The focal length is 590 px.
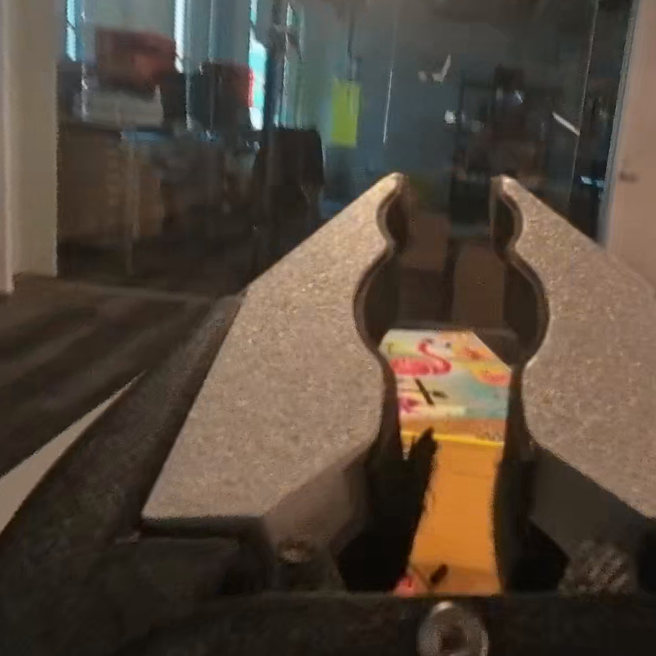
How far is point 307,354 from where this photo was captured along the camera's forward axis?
88 mm

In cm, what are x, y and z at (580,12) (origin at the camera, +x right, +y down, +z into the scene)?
(186.9, -234.6, 377.6)

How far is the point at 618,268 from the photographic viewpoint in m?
0.093

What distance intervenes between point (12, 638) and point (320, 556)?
2.8cm

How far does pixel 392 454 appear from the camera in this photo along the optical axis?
8.0cm

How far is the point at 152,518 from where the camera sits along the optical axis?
7.3cm

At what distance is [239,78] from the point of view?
15.738ft

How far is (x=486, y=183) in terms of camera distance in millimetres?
4465

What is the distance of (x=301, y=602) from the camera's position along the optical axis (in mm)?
59

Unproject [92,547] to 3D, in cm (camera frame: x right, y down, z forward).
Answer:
(-2.2, 2.1, 7.2)

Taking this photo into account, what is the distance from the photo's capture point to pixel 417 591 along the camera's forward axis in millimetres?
455

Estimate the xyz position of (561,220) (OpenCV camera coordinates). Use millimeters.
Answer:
(46, -21, 105)

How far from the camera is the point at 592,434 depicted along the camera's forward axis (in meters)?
0.070
